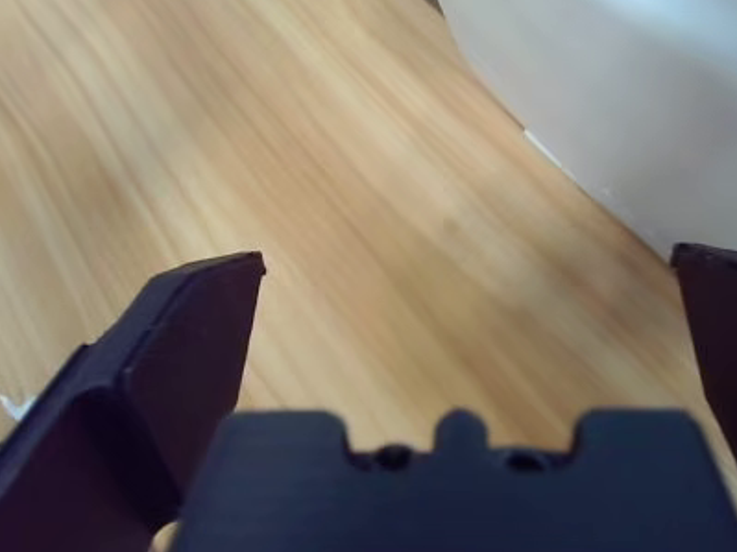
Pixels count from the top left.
(1) How far back from the lens is the spot at (x=712, y=287)?
Solution: approximately 9.6 centimeters
(2) Need depth of the spot at (x=342, y=384) from the camera.
Solution: approximately 26.1 centimeters
(3) Estimate depth: the spot at (x=311, y=222).
Solution: approximately 28.9 centimeters
(4) Is the spot at (x=505, y=239) less than 60 centimeters from the camera?
Solution: yes
(5) What is the depth value of the spot at (x=503, y=183)?
Solution: approximately 25.1 centimeters
(6) Please report the distance between the lens and the spot at (x=17, y=342).
Solution: approximately 35.1 centimeters
(7) What depth would a depth sensor at the camera report for the spot at (x=433, y=386)?
Solution: approximately 24.3 centimeters
